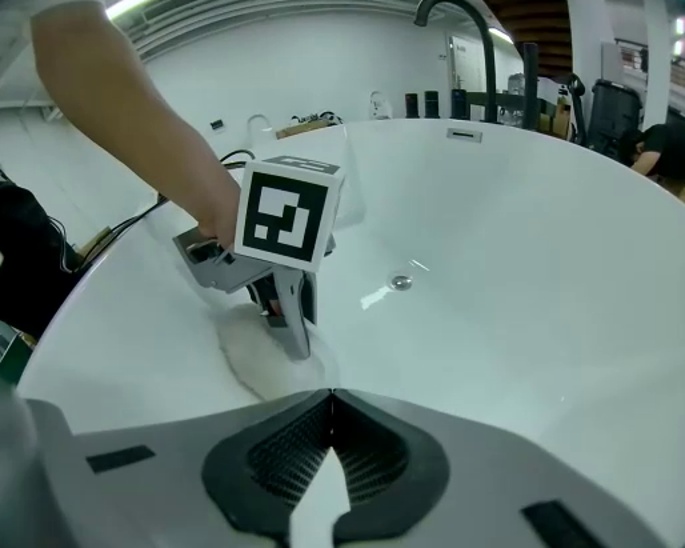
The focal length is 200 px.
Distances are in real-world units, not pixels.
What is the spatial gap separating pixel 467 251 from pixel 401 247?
0.286m

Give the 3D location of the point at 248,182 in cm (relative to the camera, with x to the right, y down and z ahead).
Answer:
(-6.2, -6.2, 12.1)

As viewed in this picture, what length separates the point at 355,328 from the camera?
21.87 inches

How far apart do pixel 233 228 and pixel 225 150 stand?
332.3cm

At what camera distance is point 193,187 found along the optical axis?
14.0 centimetres

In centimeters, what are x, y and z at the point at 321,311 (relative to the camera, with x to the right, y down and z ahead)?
(-6.5, 11.8, 62.4)

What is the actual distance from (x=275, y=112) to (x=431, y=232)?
314.8cm

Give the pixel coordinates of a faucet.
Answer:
[489, 66]

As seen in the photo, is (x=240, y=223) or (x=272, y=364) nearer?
(x=240, y=223)

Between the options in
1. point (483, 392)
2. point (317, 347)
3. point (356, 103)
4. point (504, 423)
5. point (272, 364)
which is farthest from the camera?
point (356, 103)

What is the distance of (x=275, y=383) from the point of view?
19.1 centimetres

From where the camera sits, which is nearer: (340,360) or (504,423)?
(504,423)

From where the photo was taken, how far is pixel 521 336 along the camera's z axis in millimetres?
369

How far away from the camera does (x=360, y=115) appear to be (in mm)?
2927

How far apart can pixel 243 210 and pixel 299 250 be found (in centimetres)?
4.8

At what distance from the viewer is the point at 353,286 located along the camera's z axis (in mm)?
679

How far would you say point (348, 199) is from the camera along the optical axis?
99.6cm

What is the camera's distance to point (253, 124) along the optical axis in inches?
92.29
